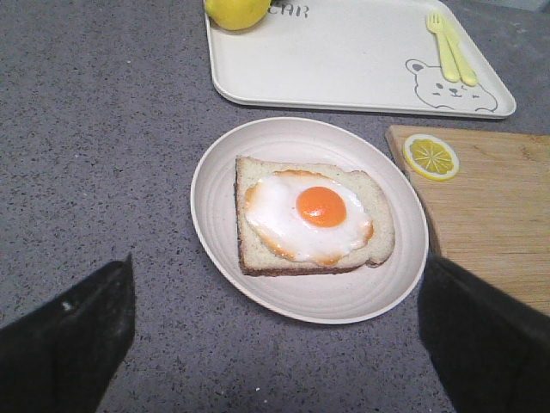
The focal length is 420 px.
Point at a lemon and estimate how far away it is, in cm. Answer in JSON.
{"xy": [234, 15], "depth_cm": 47.6}
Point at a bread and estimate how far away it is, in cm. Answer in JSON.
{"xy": [256, 258], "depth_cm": 31.1}
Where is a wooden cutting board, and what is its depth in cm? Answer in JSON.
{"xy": [487, 214], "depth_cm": 39.8}
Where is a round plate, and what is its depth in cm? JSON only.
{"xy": [359, 294], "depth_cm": 32.7}
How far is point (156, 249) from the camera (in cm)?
31.7
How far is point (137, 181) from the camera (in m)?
0.350
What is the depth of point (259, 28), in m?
0.522
